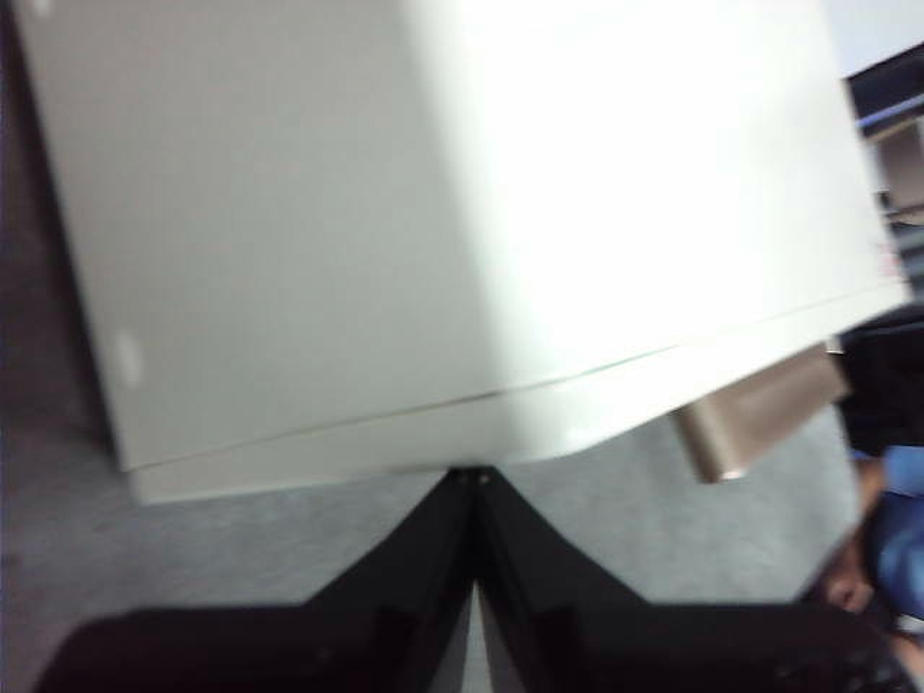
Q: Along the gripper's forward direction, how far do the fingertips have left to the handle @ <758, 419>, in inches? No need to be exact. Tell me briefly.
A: That'd be 3in.
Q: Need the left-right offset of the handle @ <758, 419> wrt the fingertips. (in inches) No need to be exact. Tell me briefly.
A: About 3in to the right.
